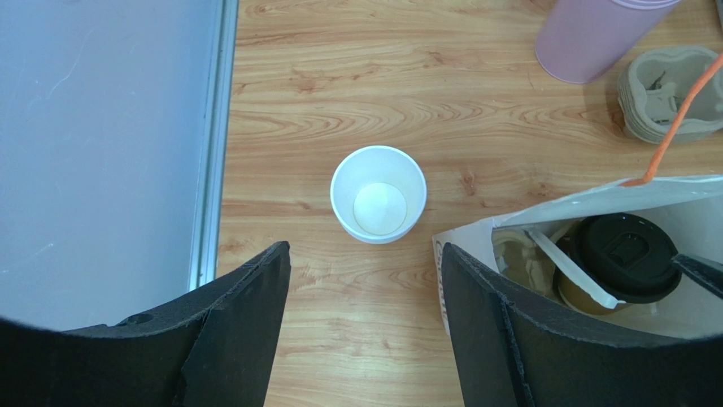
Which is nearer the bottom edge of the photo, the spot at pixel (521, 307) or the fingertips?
The spot at pixel (521, 307)
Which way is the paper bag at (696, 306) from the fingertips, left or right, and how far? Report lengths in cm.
Right 29 cm
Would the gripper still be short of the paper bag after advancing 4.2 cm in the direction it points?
Yes
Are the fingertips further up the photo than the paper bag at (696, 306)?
Yes
